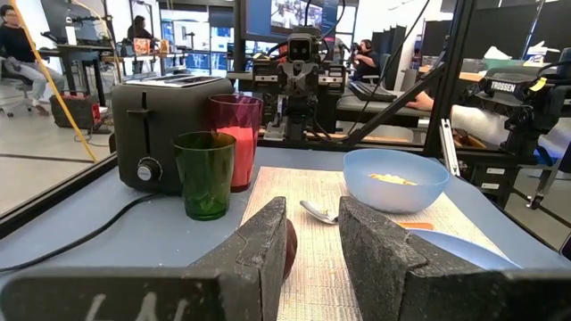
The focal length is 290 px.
**Question:** How much reach is still needed along the approach axis to get level with the green cup at column 207, row 175?
[A] 559 millimeters
[B] 120 millimeters
[C] 259 millimeters
[D] 1208 millimeters
**Answer:** [C] 259 millimeters

**Question:** Say the depth of the placemat at column 318, row 297.
[A] 468 millimeters
[B] 742 millimeters
[C] 296 millimeters
**Answer:** [C] 296 millimeters

**Question:** I need to point straight at the placemat at column 318, row 297. How much left/right, how much up/down?
[A] left: 21 millimeters and down: 175 millimeters
[B] right: 21 millimeters and up: 175 millimeters
[C] right: 21 millimeters and down: 175 millimeters
[D] left: 21 millimeters and up: 175 millimeters
**Answer:** [C] right: 21 millimeters and down: 175 millimeters

